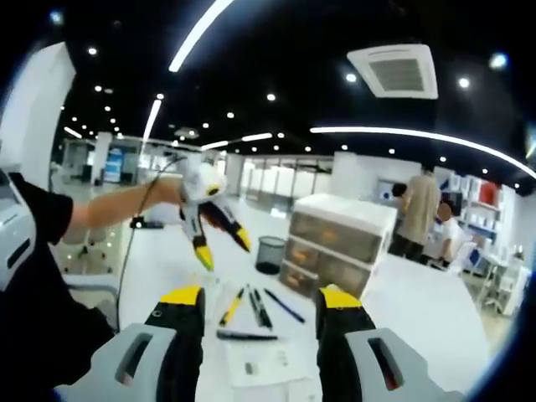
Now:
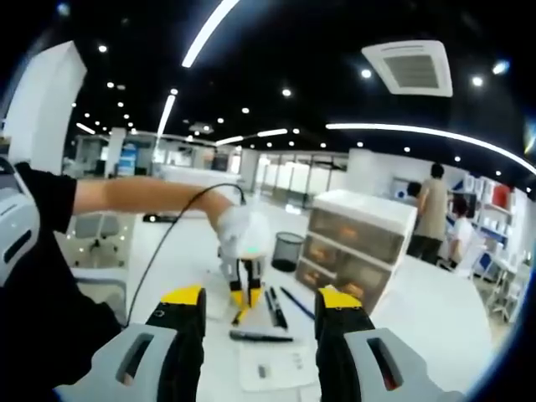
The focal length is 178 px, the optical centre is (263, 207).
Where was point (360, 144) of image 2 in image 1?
[345, 147]
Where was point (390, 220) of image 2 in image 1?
[369, 222]
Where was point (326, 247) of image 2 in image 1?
[307, 250]
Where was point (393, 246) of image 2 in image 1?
[371, 247]
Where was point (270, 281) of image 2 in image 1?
[254, 284]
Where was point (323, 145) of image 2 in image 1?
[308, 148]
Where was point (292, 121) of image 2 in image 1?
[277, 125]
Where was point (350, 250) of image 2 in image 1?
[330, 252]
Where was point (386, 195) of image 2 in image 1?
[370, 197]
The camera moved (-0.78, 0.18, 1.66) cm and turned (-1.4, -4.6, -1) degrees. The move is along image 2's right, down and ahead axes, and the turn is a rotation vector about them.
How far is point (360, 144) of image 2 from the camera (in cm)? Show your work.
Same point in image 1: (345, 147)
Lens distortion: too large to triangulate
Depth by eye: about 429.1 cm
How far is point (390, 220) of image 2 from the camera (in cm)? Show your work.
Same point in image 1: (369, 222)
Lens distortion: too large to triangulate
Depth by eye: about 24.9 cm
